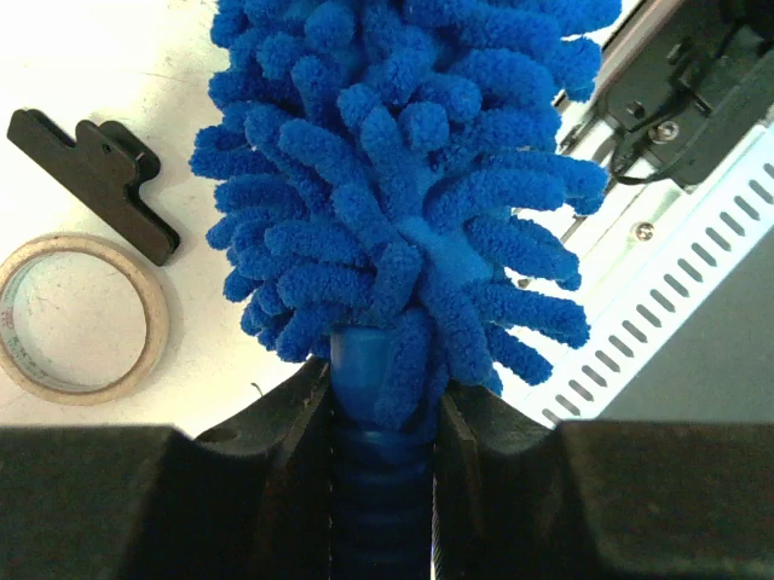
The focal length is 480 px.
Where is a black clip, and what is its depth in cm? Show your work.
Location: (103, 168)
Edge pixels: (80, 198), (134, 135)
Apparent span = √((134 − 80)² + (198 − 135)²) = 83 px
Real span ≈ 4.3 cm
Depth = focal length × real span / apparent span = 480 × 4.3 / 83 = 24.9 cm
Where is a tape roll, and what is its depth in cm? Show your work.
Location: (17, 363)
Edge pixels: (84, 237), (84, 404)
Apparent span = 404 − 237 = 167 px
Real span ≈ 9.0 cm
Depth = focal length × real span / apparent span = 480 × 9.0 / 167 = 25.9 cm
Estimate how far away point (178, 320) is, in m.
0.259
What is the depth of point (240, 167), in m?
0.109
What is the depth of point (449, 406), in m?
0.091
